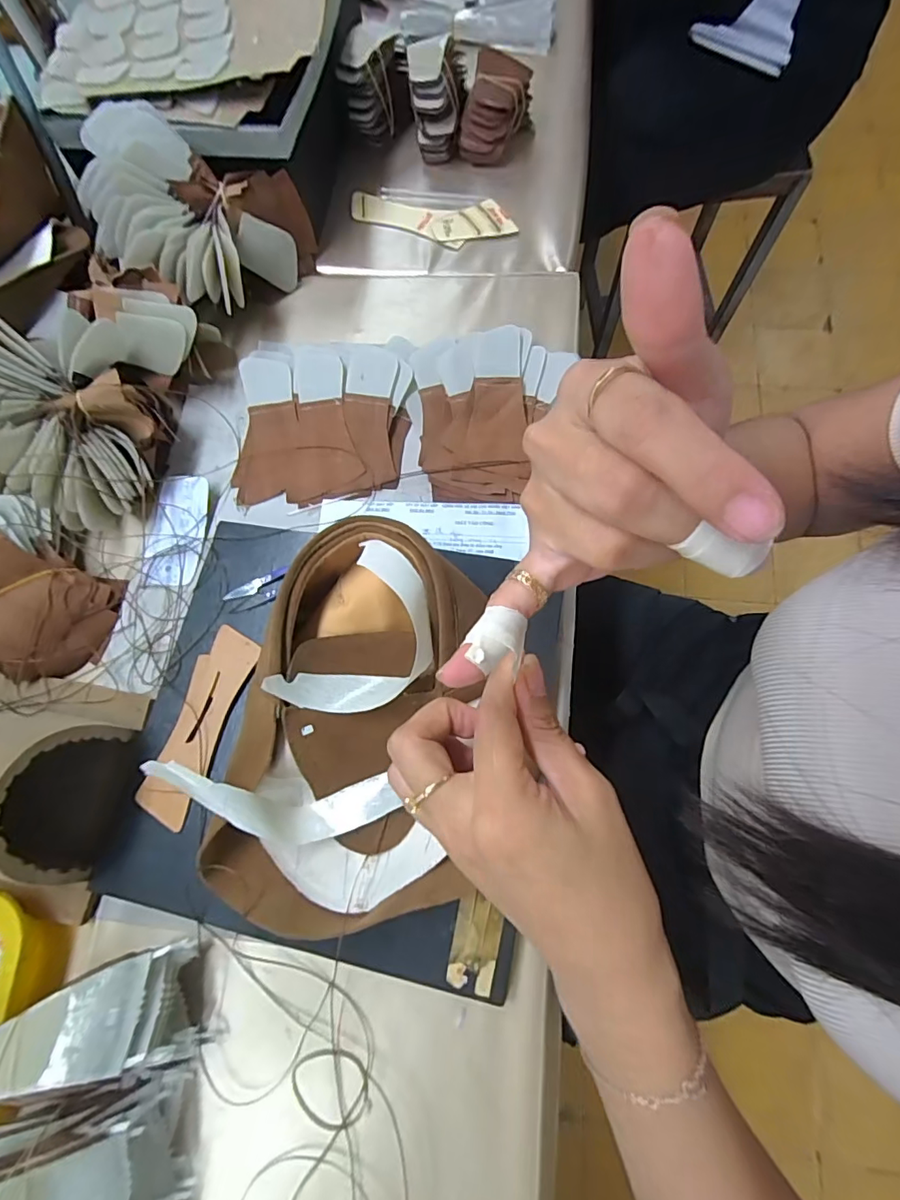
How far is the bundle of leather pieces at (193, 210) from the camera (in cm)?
49.0
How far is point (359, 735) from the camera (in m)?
0.32
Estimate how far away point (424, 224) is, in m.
0.57
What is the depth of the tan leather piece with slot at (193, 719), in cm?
38.9
